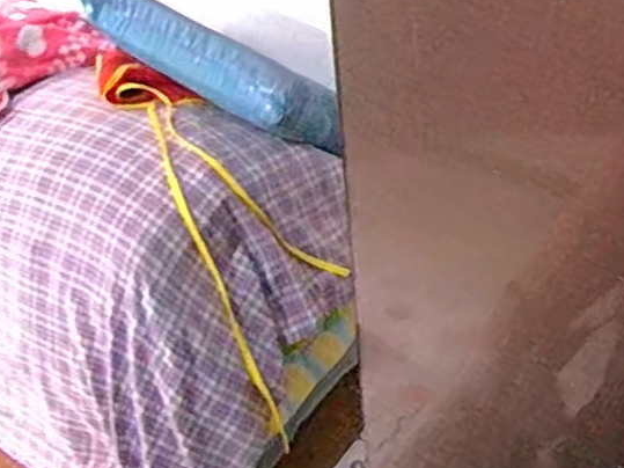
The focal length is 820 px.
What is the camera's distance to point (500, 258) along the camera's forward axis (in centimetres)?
150.3

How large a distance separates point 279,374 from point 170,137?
0.36 m

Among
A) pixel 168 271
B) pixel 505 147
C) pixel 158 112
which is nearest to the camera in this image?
pixel 168 271

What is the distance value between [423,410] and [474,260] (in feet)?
1.13

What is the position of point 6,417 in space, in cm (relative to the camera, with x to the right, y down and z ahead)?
(-47.7, 28.7, 127.1)

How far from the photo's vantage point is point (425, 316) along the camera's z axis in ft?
5.04

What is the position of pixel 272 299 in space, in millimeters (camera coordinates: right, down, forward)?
(-53, 89, 1109)

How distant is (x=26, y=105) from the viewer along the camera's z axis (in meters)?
1.18

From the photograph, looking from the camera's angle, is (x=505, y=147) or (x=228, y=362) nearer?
(x=228, y=362)

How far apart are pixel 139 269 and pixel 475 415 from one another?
55.7 cm

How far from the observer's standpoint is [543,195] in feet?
4.92

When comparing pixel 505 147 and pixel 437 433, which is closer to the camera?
pixel 437 433

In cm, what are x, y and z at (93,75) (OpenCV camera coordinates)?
(-32.2, -23.3, 122.3)

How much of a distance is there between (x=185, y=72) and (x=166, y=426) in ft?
1.61

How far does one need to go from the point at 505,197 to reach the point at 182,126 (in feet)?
2.14

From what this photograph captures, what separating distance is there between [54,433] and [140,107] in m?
0.51

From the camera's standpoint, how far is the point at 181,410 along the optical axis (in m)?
1.06

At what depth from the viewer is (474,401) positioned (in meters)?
1.23

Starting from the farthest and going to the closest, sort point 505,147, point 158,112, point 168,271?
point 505,147 → point 158,112 → point 168,271

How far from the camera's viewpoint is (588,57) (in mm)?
1396

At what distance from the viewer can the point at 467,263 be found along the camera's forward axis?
149.8 centimetres

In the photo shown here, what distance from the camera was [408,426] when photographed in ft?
4.16

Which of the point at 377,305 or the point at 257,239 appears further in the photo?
the point at 377,305
